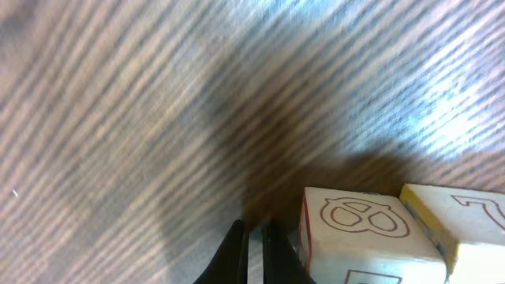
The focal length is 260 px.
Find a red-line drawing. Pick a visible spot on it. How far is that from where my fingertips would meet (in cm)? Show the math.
Where the fingertips would meet: at (251, 233), depth ≈ 9.5 cm
Red-line drawing: at (365, 209), depth ≈ 7.2 cm
Forward = object depth - fingertip depth = 7.2 - 9.5 = -2.3 cm
Right of the fingertips ≈ 3.3 cm
Down from the fingertips ≈ -1.5 cm
Distance = sqrt(forward^2 + right^2 + down^2) = sqrt((-2.3)^2 + 3.3^2 + (-1.5)^2) = 4.3 cm
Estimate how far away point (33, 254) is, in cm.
12.5
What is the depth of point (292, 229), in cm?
9.5
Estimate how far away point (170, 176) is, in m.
0.096
